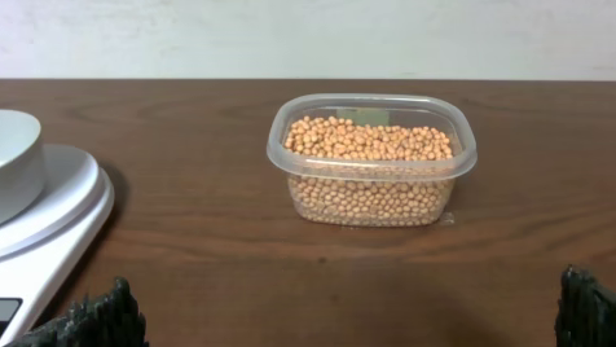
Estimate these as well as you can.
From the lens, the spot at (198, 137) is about 47.9 cm away.
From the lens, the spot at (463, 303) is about 27.9 cm away.
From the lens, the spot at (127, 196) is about 39.4 cm away.
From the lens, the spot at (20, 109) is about 55.2 cm away.
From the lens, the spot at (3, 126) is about 34.8 cm away.
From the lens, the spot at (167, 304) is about 29.1 cm away.
